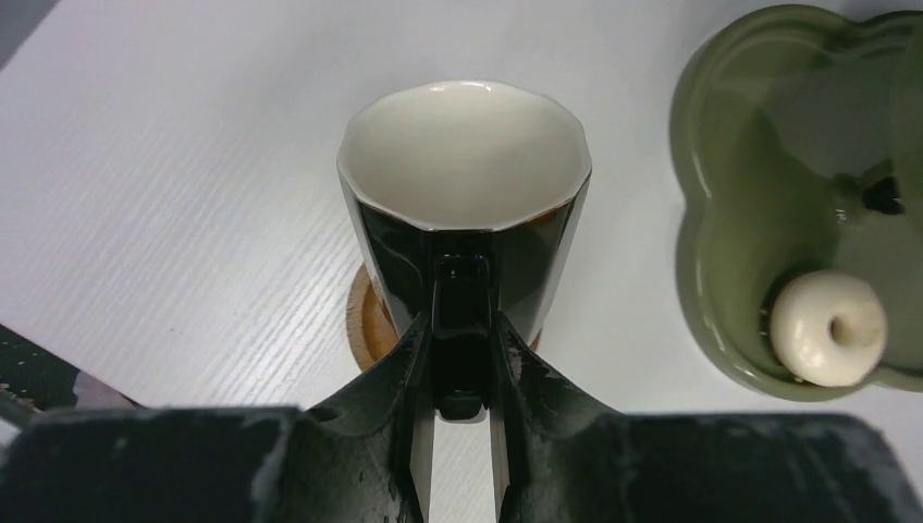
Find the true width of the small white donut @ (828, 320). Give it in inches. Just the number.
2.7
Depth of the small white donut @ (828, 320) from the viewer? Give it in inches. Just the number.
10.7
